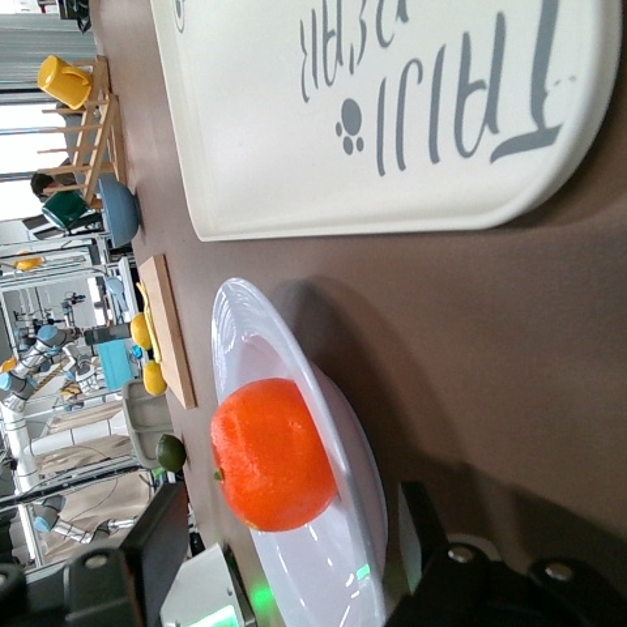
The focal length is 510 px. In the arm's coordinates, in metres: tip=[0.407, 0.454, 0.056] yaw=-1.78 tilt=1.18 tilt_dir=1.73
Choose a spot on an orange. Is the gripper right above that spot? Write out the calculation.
Orange: at (274, 476)
Going straight down, the gripper lands at: (338, 483)
Gap right in the picture: about -0.052 m
Gap up in the picture: about -0.040 m
Picture right, in the arm's axes = (cos(yaw), sin(yaw)) = (cos(-1.78), sin(-1.78)) = (-0.208, -0.978)
Picture up, in the arm's axes = (-sin(yaw), cos(yaw)) = (0.978, -0.208)
Move = gap right * picture right + gap up * picture up = -0.052 * (-0.208, -0.978) + (-0.040) * (0.978, -0.208) = (-0.028, 0.059) m
Goal = tip + move = (0.407, 0.454) + (-0.028, 0.059) = (0.379, 0.513) m
Length of the move = sqrt((-0.028)^2 + 0.059^2) = 0.065 m
Lined up (within 0.02 m)? 0.065 >= 0.02, so no
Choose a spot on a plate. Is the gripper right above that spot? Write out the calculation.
Plate: at (324, 567)
Going straight down, the gripper lands at: (338, 483)
Gap right in the picture: about -0.059 m
Gap up in the picture: about -0.125 m
Picture right, in the arm's axes = (cos(yaw), sin(yaw)) = (cos(-1.78), sin(-1.78)) = (-0.208, -0.978)
Picture up, in the arm's axes = (-sin(yaw), cos(yaw)) = (0.978, -0.208)
Move = gap right * picture right + gap up * picture up = -0.059 * (-0.208, -0.978) + (-0.125) * (0.978, -0.208) = (-0.110, 0.084) m
Goal = tip + move = (0.407, 0.454) + (-0.110, 0.084) = (0.297, 0.538) m
Length of the move = sqrt((-0.110)^2 + 0.084^2) = 0.138 m
Lined up (within 0.02 m)? 0.138 >= 0.02, so no
